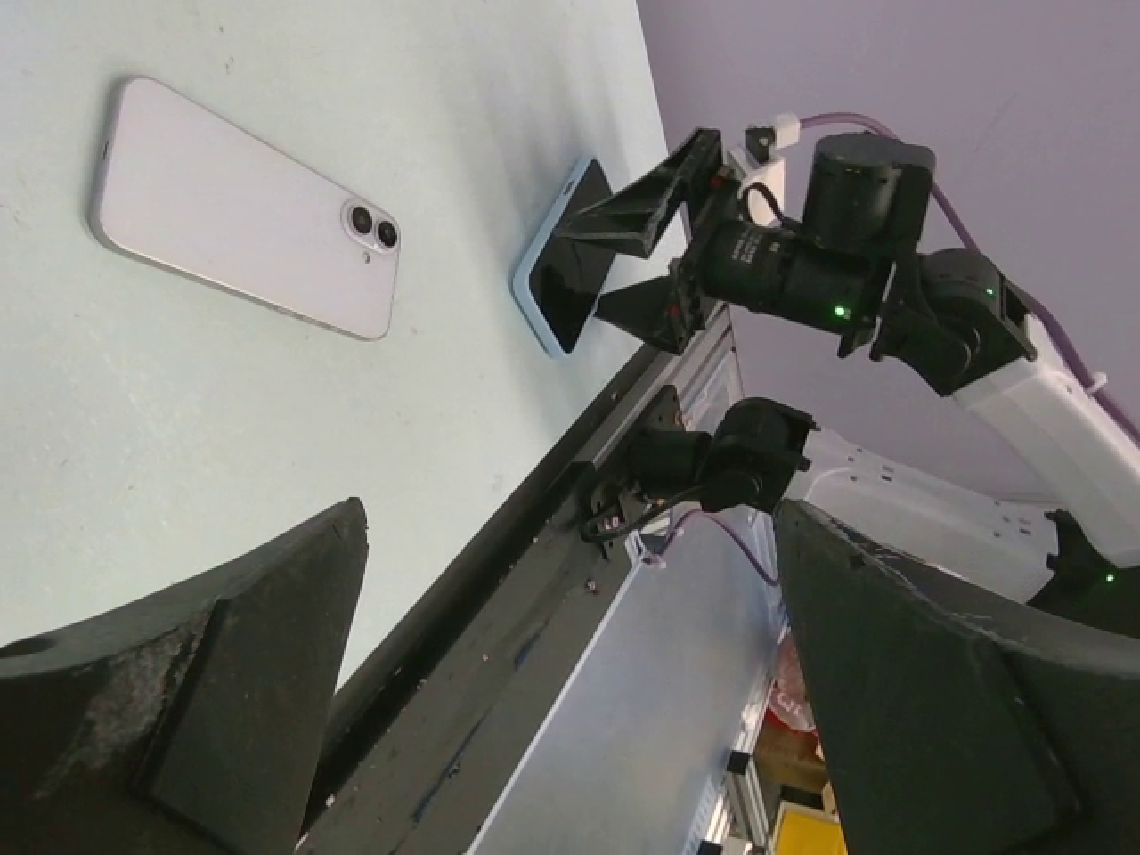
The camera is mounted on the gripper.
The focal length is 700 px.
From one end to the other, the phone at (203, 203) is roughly 14 cm.
